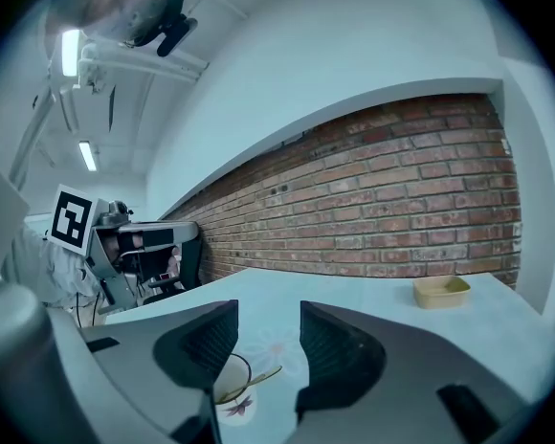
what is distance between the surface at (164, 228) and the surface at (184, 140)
about 159.1 centimetres

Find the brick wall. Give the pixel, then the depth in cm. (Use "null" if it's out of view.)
(397, 205), 44.5 centimetres

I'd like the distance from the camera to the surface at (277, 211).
about 76.6 centimetres

